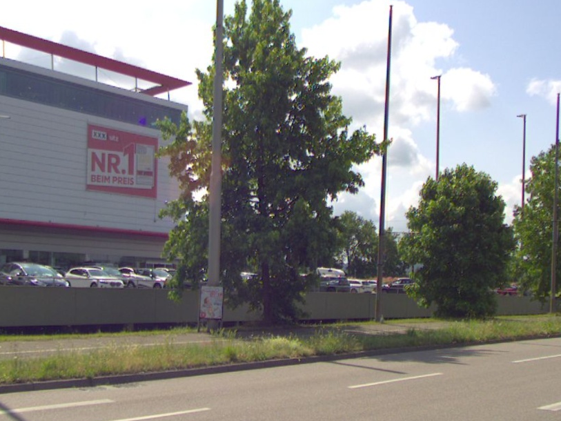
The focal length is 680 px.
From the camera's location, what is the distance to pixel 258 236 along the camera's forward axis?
1981 centimetres

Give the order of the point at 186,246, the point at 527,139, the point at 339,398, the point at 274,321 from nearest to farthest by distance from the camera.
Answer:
the point at 339,398, the point at 186,246, the point at 274,321, the point at 527,139

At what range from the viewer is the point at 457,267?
32.2m

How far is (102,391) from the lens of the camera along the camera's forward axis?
947cm

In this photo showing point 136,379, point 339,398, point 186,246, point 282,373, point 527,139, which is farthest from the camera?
point 527,139

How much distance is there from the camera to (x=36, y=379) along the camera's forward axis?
31.7ft

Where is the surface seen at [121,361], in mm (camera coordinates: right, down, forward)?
(-2734, 2494, 11414)

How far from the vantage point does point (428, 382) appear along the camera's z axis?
1131 cm

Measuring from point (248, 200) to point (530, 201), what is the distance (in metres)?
27.5

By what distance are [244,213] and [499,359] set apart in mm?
9011

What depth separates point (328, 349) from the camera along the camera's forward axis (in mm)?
14923

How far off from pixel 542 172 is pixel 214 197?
1123 inches

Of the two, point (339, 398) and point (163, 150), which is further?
point (163, 150)

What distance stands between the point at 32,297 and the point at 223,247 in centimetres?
650

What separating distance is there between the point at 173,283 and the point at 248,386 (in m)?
11.2

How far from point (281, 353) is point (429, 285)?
18.9 meters

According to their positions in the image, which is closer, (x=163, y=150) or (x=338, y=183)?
(x=163, y=150)

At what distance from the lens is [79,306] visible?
2288cm

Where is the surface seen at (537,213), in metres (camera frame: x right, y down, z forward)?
(14.13, 0.27, 40.78)

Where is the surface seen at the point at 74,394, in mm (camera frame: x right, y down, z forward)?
(-2898, 2487, 9225)

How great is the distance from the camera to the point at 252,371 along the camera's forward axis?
1235 centimetres

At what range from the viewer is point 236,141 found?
2198 cm

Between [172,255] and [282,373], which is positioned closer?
[282,373]
